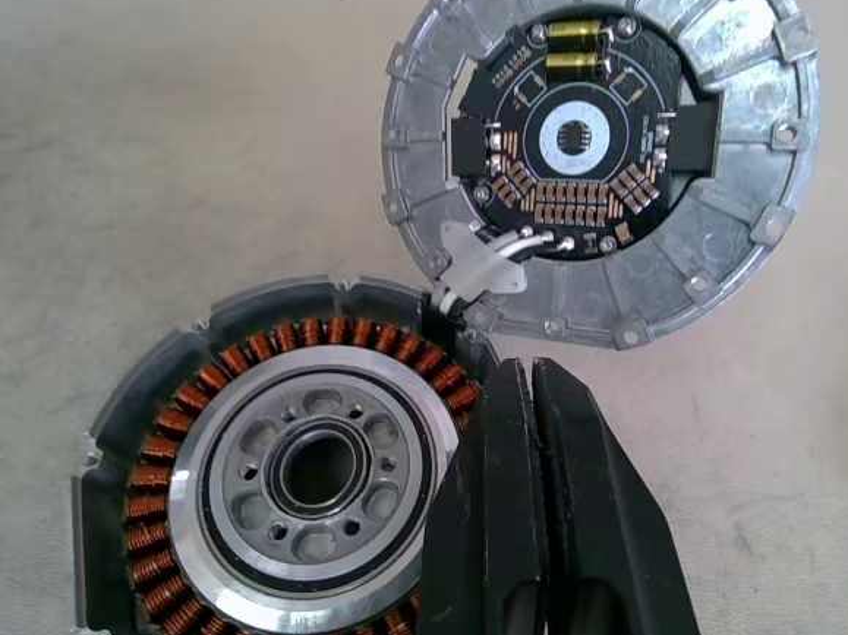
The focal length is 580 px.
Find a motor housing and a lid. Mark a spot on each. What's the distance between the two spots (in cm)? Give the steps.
Motor housing: at (251, 461), depth ≈ 11.2 cm
Lid: at (601, 141), depth ≈ 11.2 cm
Gap across the image ≈ 9.2 cm
Depth gap = 11.2 - 11.2 = 0.0 cm
Total distance = √(gap across the image² + depth gap²) = √(9.2² + 0.0²) = 9.2 cm
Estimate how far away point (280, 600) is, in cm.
9.9
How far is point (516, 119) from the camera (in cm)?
11.9
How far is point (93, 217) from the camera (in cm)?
17.0
